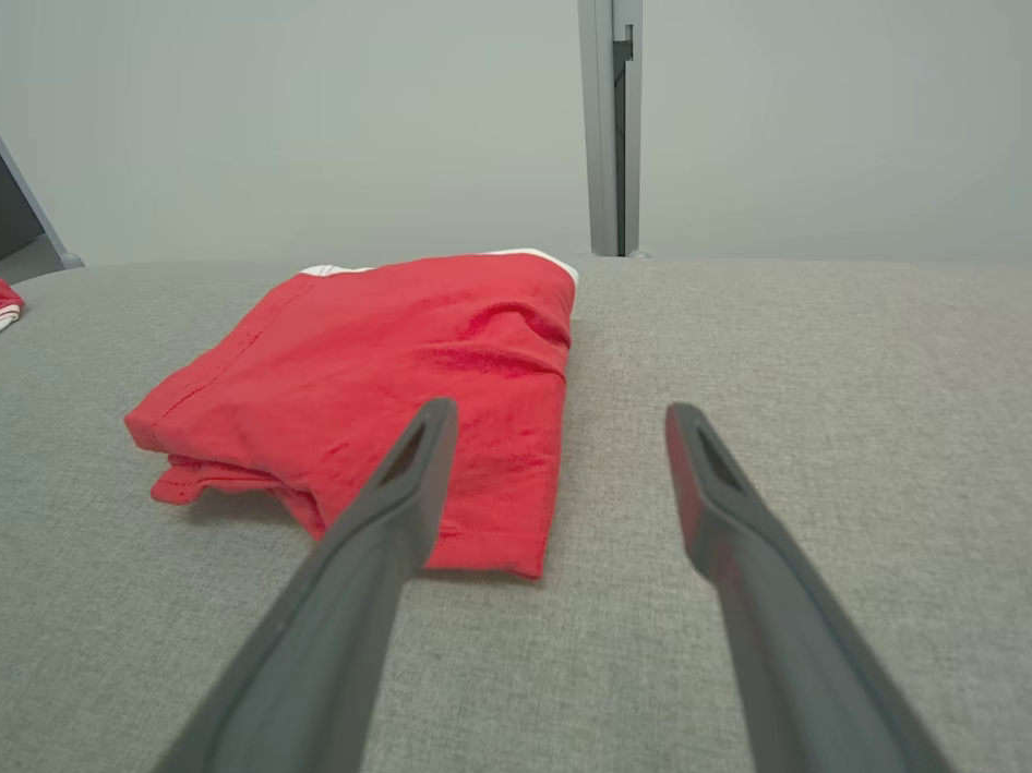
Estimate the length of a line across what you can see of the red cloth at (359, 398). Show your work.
Physical span ≈ 16.8 cm
Edges: (164, 380), (560, 417)
Span in the image = √((560 - 164)² + (417 - 380)²) = 398 px
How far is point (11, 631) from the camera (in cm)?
18.3
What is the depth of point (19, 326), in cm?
39.4
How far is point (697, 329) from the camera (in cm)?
30.1
